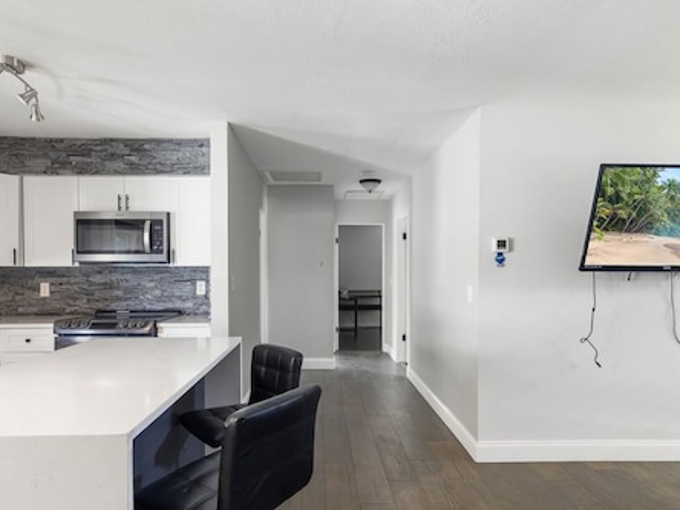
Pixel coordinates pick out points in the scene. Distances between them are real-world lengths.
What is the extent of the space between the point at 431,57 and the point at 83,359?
222cm

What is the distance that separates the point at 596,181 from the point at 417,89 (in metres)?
1.31

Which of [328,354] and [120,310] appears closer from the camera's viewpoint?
[120,310]

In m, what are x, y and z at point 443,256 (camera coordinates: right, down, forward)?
(0.88, 0.02, 3.62)

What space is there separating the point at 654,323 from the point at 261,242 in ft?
12.6

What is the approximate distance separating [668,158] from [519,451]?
2193mm

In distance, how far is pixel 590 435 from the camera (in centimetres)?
281

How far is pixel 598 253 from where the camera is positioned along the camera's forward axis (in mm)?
2684

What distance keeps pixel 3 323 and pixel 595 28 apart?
4.14m

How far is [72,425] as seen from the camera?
989 mm

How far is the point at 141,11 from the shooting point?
71.5 inches

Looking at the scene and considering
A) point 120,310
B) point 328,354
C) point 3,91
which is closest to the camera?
point 3,91

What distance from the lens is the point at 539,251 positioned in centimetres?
285

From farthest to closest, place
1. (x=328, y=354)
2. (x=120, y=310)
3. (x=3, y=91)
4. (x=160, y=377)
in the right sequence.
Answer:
1. (x=328, y=354)
2. (x=120, y=310)
3. (x=3, y=91)
4. (x=160, y=377)

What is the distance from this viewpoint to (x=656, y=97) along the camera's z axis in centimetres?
276

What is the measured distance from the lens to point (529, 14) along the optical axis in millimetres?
1876

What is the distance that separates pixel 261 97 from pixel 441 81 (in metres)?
1.11

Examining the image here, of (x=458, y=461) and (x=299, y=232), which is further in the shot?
(x=299, y=232)

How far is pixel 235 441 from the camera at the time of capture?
1.08 m

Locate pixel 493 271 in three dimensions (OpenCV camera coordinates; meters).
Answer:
(1.03, 0.12, 2.84)

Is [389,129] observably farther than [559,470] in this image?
Yes

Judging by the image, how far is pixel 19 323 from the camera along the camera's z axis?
308 cm

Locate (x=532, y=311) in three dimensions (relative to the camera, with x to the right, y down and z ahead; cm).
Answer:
(129, 39, 283)
